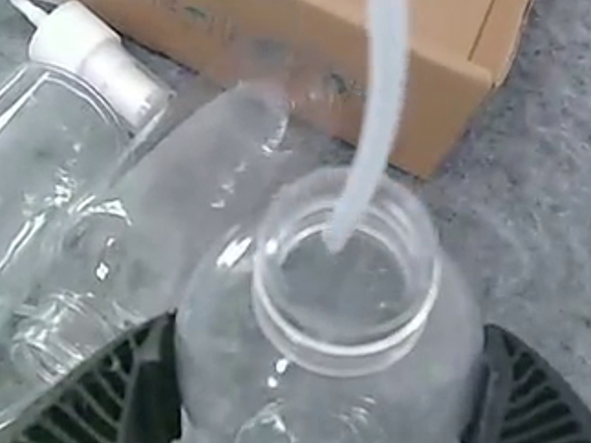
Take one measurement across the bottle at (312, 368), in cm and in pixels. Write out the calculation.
Actual size ≈ 4.6 cm
Endpoints: (195, 432), (465, 286)
Size in pixels = √((465 - 195)² + (432 - 286)²) = 307 px
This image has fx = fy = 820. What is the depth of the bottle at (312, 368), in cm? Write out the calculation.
Distance = focal length · actual size / size in pixels = 820 · 4.6 / 307 = 12.3 cm
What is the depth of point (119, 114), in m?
0.23
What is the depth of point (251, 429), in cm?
12.1
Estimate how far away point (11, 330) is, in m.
0.21
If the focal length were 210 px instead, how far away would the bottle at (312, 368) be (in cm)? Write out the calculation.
Distance = focal length · actual size / size in pixels = 210 · 4.6 / 307 = 3.1 cm
